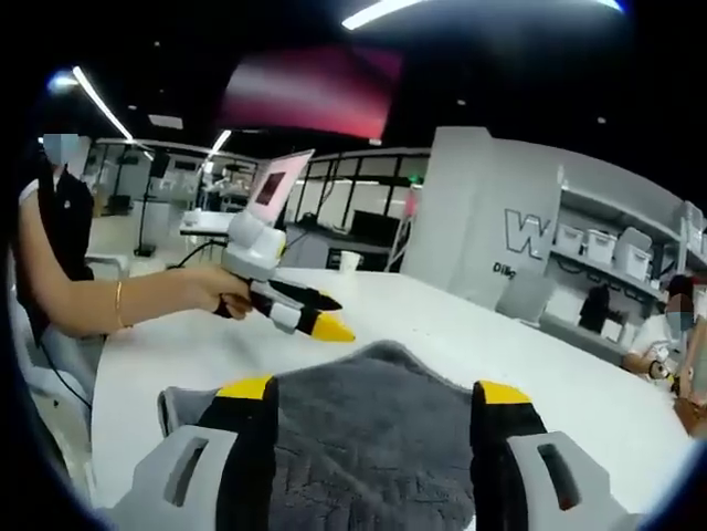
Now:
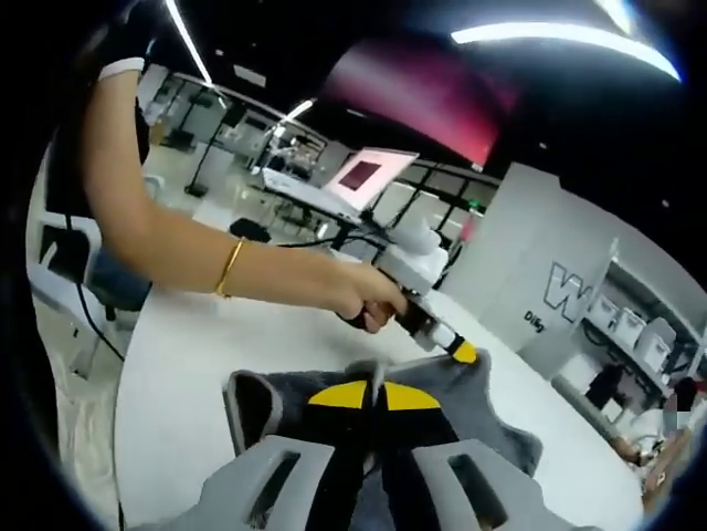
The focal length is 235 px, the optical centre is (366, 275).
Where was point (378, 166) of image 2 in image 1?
[283, 174]
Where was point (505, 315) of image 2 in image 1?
[474, 275]
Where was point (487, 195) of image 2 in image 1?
[422, 166]
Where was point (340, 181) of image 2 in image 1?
[256, 200]
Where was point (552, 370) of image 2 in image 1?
[536, 310]
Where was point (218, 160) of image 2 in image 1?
[157, 214]
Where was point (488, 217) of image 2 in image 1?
[427, 186]
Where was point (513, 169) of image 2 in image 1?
[439, 134]
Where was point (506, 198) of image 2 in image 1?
[440, 163]
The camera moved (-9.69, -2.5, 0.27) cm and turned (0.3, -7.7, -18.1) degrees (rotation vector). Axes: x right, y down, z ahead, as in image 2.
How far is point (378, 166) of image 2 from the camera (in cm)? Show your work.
In image 1: (283, 174)
Lens distortion: too large to triangulate
Estimated depth ~ 66.6 cm
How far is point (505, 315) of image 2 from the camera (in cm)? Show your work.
In image 1: (474, 275)
Lens distortion: too large to triangulate
Estimated depth ~ 238.9 cm
